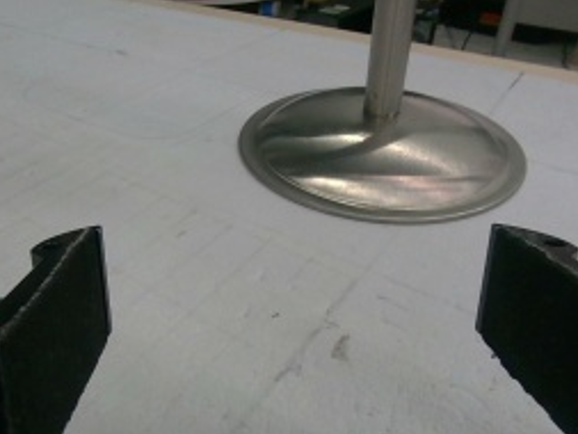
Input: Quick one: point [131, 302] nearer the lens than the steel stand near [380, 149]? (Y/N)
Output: Y
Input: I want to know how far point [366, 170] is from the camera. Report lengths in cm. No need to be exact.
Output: 24 centimetres
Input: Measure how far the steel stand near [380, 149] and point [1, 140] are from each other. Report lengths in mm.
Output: 210 millimetres
